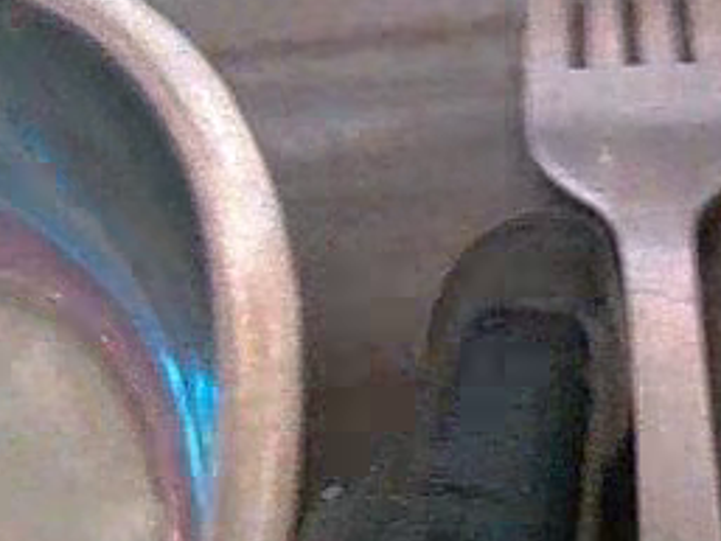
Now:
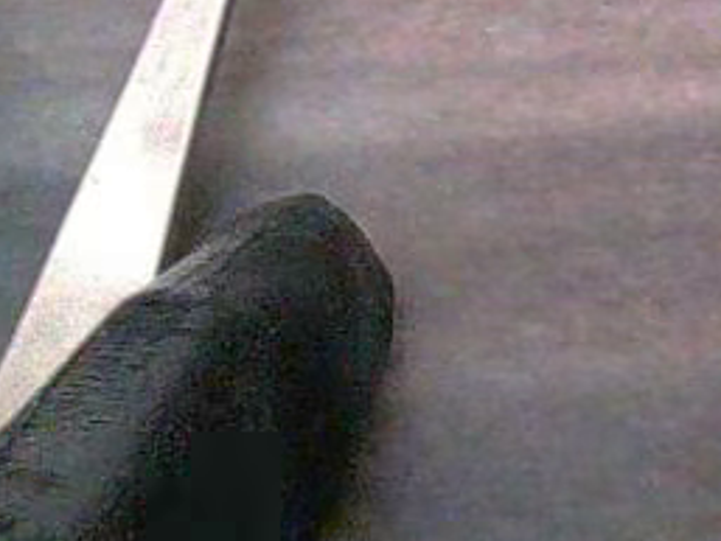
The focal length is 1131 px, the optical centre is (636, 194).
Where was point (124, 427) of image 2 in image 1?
on the gripper
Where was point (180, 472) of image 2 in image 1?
on the gripper
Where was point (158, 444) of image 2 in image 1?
on the gripper
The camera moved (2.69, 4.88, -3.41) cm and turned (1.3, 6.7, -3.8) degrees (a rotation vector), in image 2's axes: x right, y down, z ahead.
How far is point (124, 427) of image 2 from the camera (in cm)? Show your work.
In image 1: it moves with the camera, so can't triangulate
Estimated depth ≈ 6.3 cm
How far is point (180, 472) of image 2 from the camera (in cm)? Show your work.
In image 1: it moves with the camera, so can't triangulate
Estimated depth ≈ 6.4 cm
